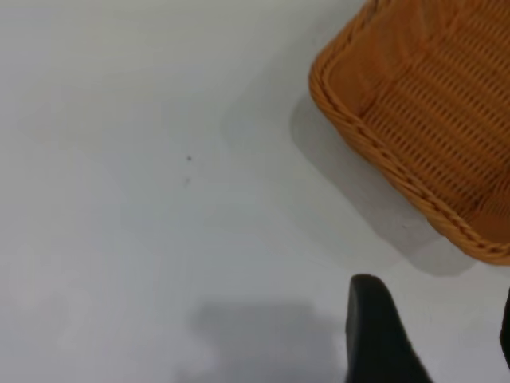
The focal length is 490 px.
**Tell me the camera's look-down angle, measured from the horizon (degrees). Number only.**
75

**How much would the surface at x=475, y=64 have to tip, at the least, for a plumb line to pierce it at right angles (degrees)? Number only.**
1

